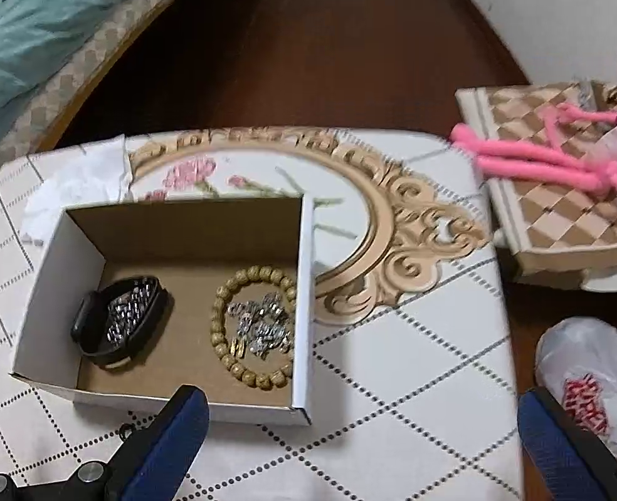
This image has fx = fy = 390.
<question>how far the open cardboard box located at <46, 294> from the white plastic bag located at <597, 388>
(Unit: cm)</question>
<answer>68.2 centimeters</answer>
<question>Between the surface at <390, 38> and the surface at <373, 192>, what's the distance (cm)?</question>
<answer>130.7 centimeters</answer>
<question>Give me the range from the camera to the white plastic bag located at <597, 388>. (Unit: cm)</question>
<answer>44.3 centimeters</answer>
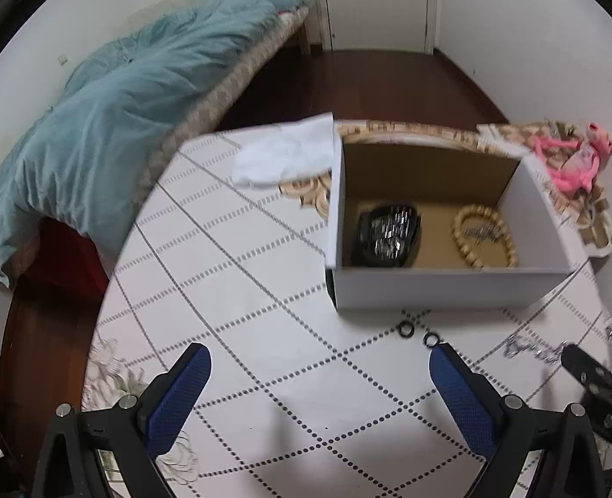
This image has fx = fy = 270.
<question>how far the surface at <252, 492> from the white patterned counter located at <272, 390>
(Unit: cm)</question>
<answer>8.8 centimeters</answer>
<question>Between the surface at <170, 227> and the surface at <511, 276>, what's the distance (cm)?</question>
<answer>32.6 centimeters</answer>
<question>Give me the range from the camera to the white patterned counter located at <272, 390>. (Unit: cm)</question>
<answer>17.8 centimeters</answer>
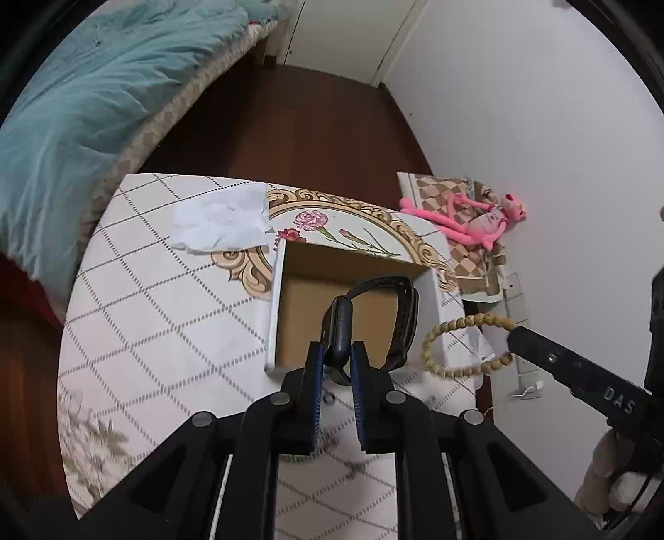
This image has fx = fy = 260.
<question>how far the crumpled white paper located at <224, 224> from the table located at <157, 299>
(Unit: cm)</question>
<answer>12.3 centimeters</answer>
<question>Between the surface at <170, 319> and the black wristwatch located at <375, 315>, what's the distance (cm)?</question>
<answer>24.4 centimeters</answer>
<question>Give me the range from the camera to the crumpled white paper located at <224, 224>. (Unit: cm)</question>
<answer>29.2 centimeters</answer>
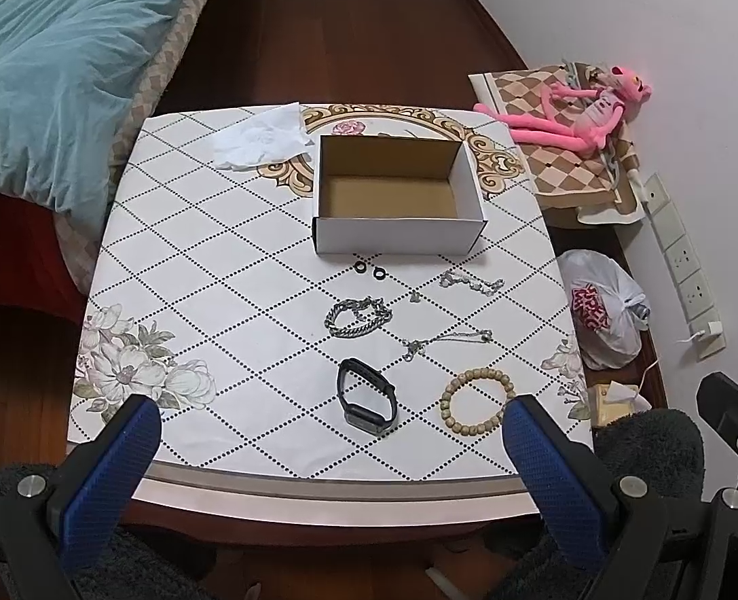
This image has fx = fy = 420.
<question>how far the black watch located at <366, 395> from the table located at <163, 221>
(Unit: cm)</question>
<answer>31.7 centimeters</answer>
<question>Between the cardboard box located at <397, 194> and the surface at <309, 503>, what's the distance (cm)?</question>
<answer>36.7 centimeters</answer>
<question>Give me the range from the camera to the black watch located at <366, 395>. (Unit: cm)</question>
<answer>40.5 centimeters</answer>
